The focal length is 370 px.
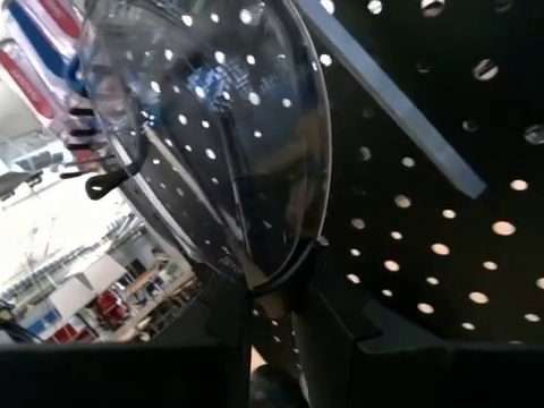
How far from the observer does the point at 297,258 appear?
0.10 metres

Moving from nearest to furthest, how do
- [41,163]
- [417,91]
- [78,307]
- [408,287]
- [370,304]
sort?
[370,304], [417,91], [408,287], [78,307], [41,163]

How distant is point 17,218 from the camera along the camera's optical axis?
12.682 ft

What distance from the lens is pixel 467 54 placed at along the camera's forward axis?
117 millimetres

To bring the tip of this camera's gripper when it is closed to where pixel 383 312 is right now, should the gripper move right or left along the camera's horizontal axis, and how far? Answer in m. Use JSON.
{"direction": "right", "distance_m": 0.020}

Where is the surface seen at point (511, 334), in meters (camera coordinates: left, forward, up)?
(-0.098, 0.158, -0.054)

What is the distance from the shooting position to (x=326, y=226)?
189 millimetres

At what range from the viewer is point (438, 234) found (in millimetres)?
154

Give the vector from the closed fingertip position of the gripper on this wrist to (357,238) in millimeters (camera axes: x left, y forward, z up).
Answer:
(-40, 71, 2)

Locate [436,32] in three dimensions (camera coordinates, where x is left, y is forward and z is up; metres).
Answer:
(-0.051, 0.119, 0.054)

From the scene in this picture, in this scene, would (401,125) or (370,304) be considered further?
(401,125)

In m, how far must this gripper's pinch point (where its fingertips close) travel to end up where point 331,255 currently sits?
0.09

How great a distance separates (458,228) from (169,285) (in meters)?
2.88

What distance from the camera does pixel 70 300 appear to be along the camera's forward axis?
232.9 centimetres

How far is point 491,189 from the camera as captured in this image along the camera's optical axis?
13.4 centimetres

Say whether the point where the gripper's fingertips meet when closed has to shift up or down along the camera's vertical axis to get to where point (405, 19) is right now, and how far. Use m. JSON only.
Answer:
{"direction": "up", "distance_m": 0.079}

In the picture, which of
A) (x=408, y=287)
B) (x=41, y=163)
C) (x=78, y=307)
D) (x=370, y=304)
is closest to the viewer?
(x=370, y=304)

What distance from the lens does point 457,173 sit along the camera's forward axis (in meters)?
0.14

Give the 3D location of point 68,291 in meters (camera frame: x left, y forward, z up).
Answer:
(1.372, 2.349, -0.593)

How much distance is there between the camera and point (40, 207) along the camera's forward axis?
399.9cm

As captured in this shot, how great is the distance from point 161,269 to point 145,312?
384 mm

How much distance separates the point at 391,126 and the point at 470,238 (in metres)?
0.05

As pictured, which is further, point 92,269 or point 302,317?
point 92,269

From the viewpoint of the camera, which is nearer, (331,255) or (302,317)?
(302,317)

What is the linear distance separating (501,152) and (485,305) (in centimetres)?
6.8

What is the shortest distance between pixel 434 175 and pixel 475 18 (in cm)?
5.3
